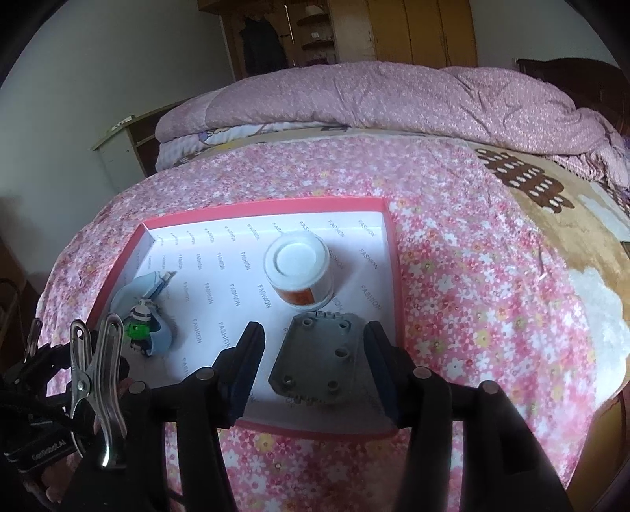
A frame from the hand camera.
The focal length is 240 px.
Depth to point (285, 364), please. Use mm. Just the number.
131
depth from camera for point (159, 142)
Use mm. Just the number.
755
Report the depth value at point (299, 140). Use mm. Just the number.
483
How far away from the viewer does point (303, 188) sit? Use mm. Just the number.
290
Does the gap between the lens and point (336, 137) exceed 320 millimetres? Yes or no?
Yes.
